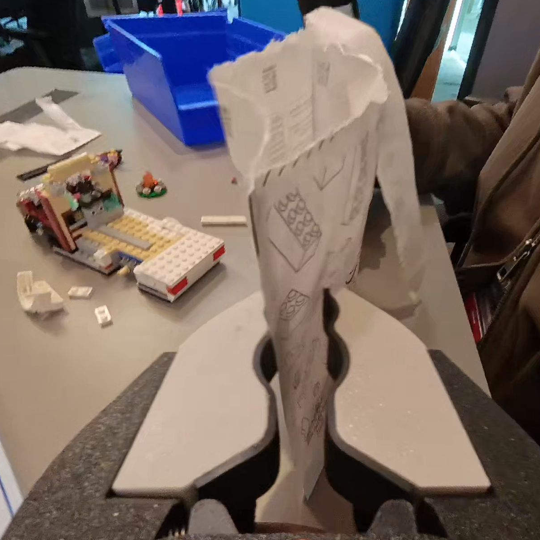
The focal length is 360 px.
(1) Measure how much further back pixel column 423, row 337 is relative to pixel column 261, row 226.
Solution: 16.6 centimeters.
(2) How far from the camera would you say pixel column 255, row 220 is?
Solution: 8.7 centimeters.
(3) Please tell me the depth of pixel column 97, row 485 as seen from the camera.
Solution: 6.2 centimeters.
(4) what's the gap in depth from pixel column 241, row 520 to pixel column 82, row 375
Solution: 7.6 centimeters.
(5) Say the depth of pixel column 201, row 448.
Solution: 6.7 centimeters.
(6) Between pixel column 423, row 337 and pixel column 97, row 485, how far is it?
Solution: 24.1 centimeters.
